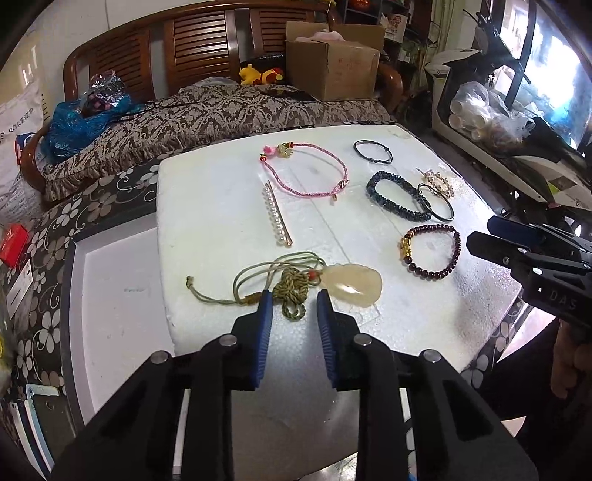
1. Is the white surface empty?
No, jewelry is lying on it.
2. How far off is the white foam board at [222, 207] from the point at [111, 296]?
19.0cm
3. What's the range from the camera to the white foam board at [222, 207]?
17.1cm
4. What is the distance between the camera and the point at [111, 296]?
20.4cm
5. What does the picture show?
A gripper reaches toward a corded pendant among bracelets and other jewelry on a white surface.
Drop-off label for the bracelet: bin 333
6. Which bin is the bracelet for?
The bracelet goes in bin 333.
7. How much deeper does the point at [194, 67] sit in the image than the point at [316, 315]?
69.7cm
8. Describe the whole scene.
Black gripper jaws are over a white surface holding bracelets, a hair pin and a pendant on a green cord, with another black gripper at the right. The table has a dark floral cloth. Behind it are a wooden sofa with a patterned cover, a cardboard box and a blue plastic bag.
